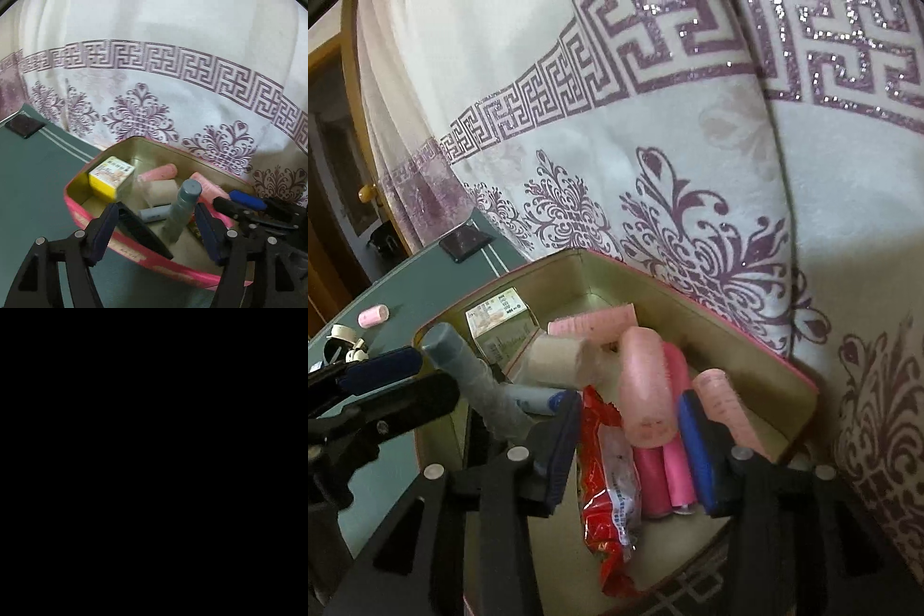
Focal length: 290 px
1. How far into the scene is the pink hair roller at [646, 388], counting from the camera? (in cm) Just the number.
14.2
2. Tell me the distance from the viewpoint to the red packet at [606, 474]. (in cm) Just the number.
12.1
3. What depth would a depth sensor at the camera report for the box at [800, 379]? (in cm) Just the number.
11.2
4. Point [478, 437] nearer to the lens than the pink comb handle at [672, 465]? (yes/no)
No
5. How much distance separates the camera from point [808, 379]? (in cm) Just the number.
10.9
